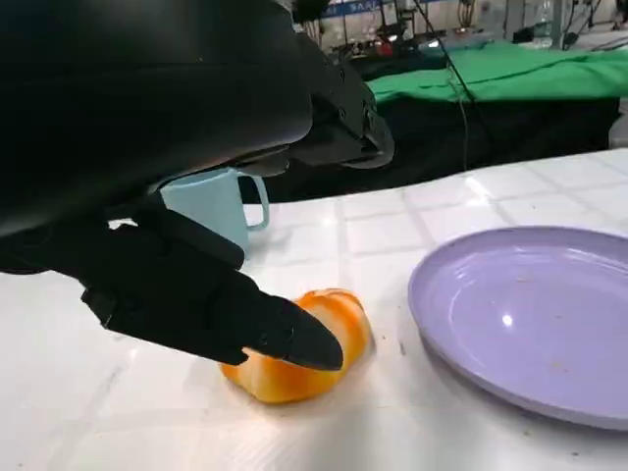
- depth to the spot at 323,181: 713 millimetres
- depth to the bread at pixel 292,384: 230 millimetres
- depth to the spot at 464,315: 284 millimetres
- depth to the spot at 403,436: 210 millimetres
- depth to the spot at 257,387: 232 millimetres
